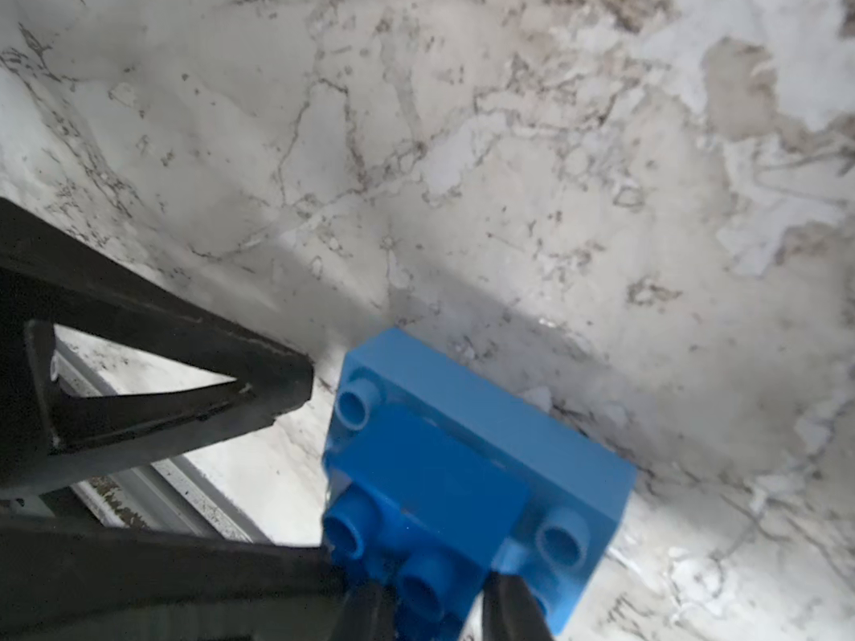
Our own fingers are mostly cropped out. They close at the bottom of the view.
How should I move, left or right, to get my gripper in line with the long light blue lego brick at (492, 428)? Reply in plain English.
I'd say right.
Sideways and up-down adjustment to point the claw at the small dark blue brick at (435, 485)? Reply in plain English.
Correction is 1 millimeter to the right and 18 millimeters up.
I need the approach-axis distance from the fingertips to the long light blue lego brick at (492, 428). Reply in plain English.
Around 22 millimeters to go.
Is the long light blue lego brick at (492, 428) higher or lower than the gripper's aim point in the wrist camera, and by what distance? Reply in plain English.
Approximately 21 millimeters up.
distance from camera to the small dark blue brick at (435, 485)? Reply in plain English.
That's 96 millimeters.
